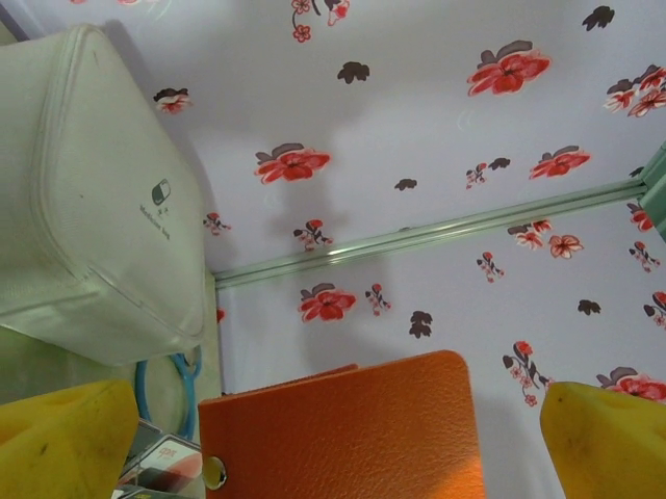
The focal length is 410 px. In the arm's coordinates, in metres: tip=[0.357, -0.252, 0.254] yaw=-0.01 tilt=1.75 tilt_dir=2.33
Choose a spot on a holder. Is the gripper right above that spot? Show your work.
Holder: at (343, 426)
Where the gripper would land: (334, 377)
Gap right in the image ~ 0.011 m
Gap up in the image ~ 0.001 m
Image right, in the arm's axes = (cos(yaw), sin(yaw)) = (cos(-0.01), sin(-0.01)) = (1.000, -0.010)
Image up, in the arm's axes = (-sin(yaw), cos(yaw)) = (0.010, 1.000)
Move = gap right * image right + gap up * image up = 0.011 * (1.000, -0.010) + 0.001 * (0.010, 1.000) = (0.011, 0.001) m
Goal = tip + move = (0.357, -0.252) + (0.011, 0.001) = (0.368, -0.251) m
Distance to move = sqrt(0.011**2 + 0.001**2) = 0.011 m
Lined up (within 0.02 m)? 0.011 < 0.02, so yes
